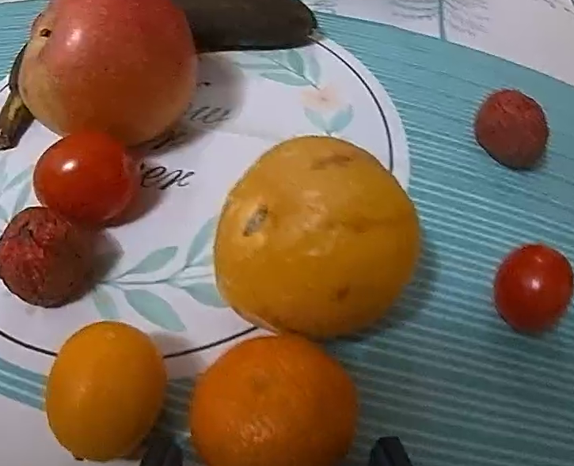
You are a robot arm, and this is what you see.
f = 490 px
If I'm looking through this camera, how far away is the apple at pixel <115, 55> in inches? Round it. Format: JSON
Answer: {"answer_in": 6}
the camera and the smaller yellow-orange fruit at pixel <105, 389> more than 10in apart? Format: JSON
Answer: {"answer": false}
I want to know how far the dark banana at pixel <250, 16> is from the camera. Give it in inches. Round it. Format: JSON
Answer: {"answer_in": 8}
